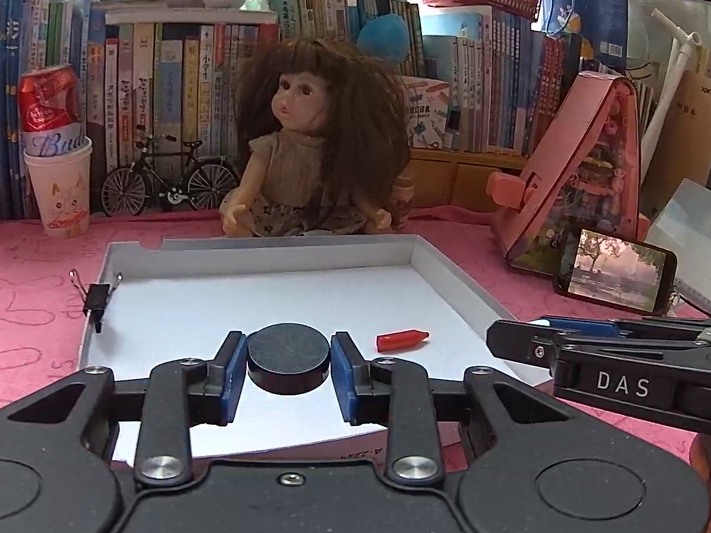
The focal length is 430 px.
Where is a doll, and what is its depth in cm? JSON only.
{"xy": [321, 117], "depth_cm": 42.3}
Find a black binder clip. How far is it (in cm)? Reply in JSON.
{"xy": [96, 297], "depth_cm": 26.9}
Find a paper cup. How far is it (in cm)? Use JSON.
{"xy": [57, 177], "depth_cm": 39.0}
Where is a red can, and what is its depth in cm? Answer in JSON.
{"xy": [48, 94], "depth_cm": 35.3}
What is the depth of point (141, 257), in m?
0.362
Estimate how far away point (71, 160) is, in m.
0.389
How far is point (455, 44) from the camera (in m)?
0.536
